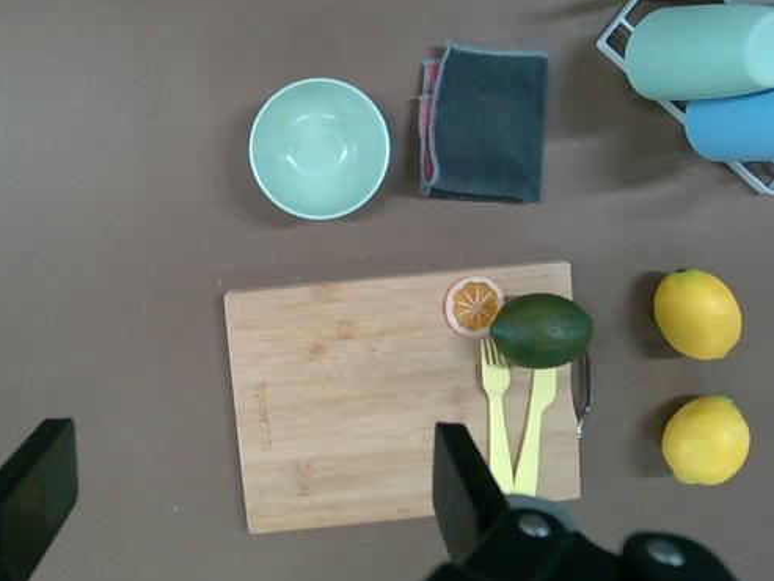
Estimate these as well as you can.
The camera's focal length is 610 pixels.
**In gripper-forward terms, how far away is the pale wooden cutting board at (401, 396) from the tips?**
40.0 centimetres from the fingertips.

**In gripper-forward terms, how far away is the orange slice at (474, 303) from the tips?**
40.1 centimetres from the fingertips.

**In gripper-forward terms, how far away is the dark green avocado at (542, 328) from the tips?**
34.8 centimetres from the fingertips.

**In gripper-forward terms, how far away is the pale green bowl at (321, 146) from the tips?**
40.6 centimetres from the fingertips.

**Sideways, where's the pale wooden cutting board at (401, 396) compared to the fingertips?**
I'd say 11.0 centimetres right.

**How much do the fingers need to go left or right to get in line with the dark green avocado at (542, 328)?**
Just about 22.2 centimetres right.

**Which way is the pale green bowl at (321, 146) from the gripper, left or right?**
Right for the pale green bowl at (321, 146).

**How far is the pale green bowl at (321, 146) displaced vertically from the end effector's aim, in the end effector frame?**
Should be 7.7 centimetres up.

